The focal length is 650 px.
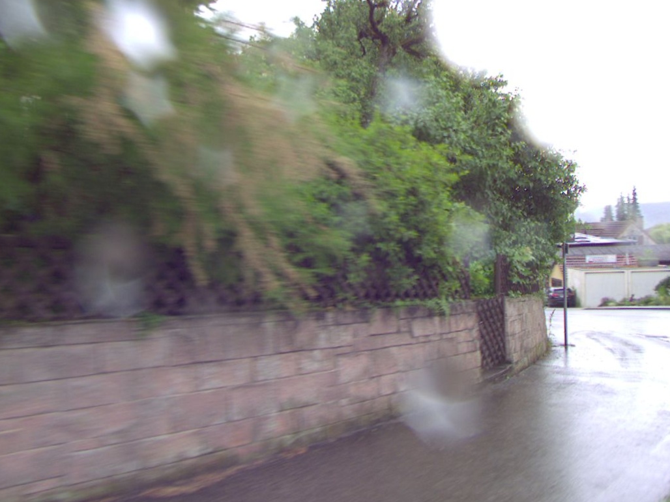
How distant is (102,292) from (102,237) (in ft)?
1.09

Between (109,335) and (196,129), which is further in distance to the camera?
(109,335)

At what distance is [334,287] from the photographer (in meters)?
5.77

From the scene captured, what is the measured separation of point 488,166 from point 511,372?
2899mm

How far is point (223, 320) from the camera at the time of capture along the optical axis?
467cm

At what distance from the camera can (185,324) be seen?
439cm

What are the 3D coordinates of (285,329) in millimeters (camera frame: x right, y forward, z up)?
(-404, 5139, -608)

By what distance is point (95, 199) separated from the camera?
162 inches

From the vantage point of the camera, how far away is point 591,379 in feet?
28.4

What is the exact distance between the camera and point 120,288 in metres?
4.14

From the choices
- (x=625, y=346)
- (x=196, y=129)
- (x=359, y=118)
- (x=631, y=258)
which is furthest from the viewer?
(x=631, y=258)

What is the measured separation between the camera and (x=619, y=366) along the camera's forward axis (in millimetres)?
10151

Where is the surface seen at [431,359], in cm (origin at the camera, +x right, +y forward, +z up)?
(100, 688, -110)

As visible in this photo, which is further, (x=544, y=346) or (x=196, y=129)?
(x=544, y=346)

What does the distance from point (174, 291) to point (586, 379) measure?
631cm

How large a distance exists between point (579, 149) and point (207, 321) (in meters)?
9.52

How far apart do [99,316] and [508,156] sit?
7994mm

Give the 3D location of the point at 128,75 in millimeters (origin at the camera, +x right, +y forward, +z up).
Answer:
(-902, 2767, 733)

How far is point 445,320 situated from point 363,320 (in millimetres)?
1624

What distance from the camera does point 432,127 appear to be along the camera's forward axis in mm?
9392

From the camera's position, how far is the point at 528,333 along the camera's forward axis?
10.2 metres

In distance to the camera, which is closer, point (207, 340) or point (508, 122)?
point (207, 340)

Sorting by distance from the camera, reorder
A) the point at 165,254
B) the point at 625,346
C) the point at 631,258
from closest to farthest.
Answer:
1. the point at 165,254
2. the point at 625,346
3. the point at 631,258
